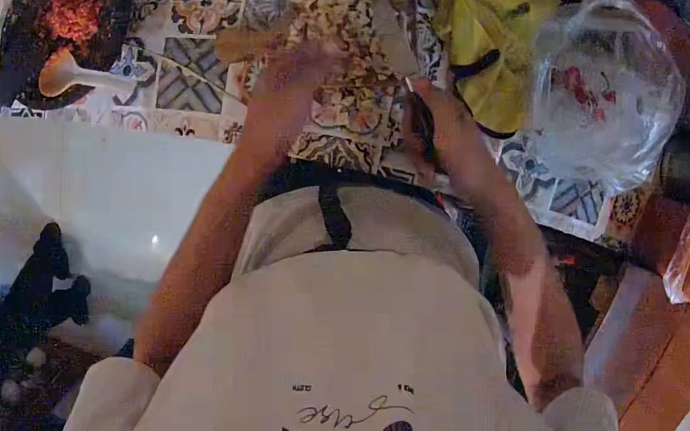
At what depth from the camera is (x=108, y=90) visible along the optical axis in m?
0.441

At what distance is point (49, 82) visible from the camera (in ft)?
1.235

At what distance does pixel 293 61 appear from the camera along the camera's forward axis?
16.59 inches

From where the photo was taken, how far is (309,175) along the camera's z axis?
481 millimetres

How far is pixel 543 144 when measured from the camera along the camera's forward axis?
1.526ft

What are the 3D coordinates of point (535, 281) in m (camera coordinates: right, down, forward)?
(0.193, 0.062, 0.351)

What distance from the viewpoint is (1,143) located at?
1.152m

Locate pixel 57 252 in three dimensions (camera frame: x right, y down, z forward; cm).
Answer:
(-123.1, 13.0, 132.0)

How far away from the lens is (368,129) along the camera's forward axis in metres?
0.466

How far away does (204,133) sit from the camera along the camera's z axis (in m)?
0.465

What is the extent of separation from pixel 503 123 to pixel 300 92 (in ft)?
0.832

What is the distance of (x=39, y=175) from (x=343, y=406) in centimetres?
166.2

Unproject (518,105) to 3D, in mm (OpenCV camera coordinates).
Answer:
(218, -141, 437)

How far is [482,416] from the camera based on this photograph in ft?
0.784
